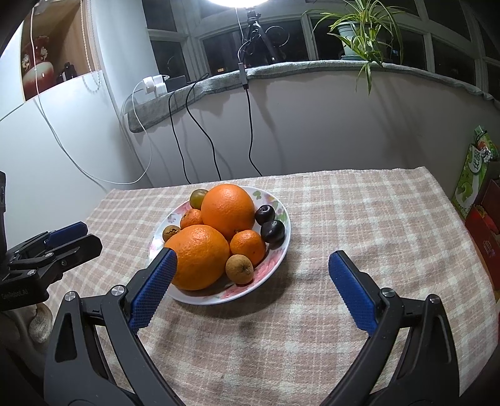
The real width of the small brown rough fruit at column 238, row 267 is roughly twenty-five millimetres.
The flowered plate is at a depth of one hundred sixty-seven millimetres.
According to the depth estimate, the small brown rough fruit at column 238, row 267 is one hundred sixty-one millimetres from the camera.
